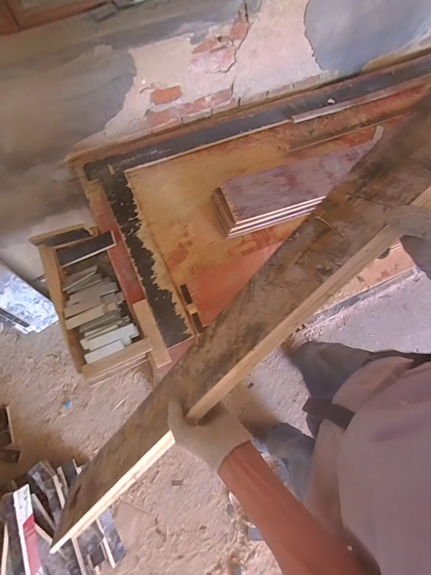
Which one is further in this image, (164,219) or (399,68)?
(399,68)

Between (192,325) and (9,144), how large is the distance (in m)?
0.736

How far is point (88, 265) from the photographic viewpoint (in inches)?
36.26

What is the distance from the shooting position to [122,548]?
119.7cm

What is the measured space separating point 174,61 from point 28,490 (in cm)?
154.5

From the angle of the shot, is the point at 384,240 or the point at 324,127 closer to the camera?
the point at 384,240

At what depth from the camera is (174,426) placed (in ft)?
1.517

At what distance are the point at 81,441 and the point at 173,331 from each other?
0.887 metres

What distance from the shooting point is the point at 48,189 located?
1041mm

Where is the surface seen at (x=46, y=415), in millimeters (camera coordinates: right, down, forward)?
(-771, 585, 1386)

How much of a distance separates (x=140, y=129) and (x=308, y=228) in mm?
832

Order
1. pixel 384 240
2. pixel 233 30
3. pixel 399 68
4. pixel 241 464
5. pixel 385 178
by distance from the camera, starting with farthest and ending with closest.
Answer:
pixel 399 68
pixel 233 30
pixel 241 464
pixel 385 178
pixel 384 240

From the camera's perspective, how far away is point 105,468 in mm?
678

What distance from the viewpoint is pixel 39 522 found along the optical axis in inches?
44.56

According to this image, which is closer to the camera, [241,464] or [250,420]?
[241,464]

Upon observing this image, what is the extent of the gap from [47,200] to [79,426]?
98.9 centimetres

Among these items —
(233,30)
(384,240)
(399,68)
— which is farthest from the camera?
(399,68)

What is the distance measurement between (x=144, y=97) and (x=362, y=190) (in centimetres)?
83.7

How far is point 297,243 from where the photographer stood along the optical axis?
0.443 m

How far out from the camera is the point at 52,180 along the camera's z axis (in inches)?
40.06

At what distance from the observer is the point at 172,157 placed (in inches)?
40.50

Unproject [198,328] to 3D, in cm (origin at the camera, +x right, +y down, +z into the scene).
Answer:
(-4.7, 11.5, 84.9)

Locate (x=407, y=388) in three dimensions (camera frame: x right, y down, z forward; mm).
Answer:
(210, 110, 324)
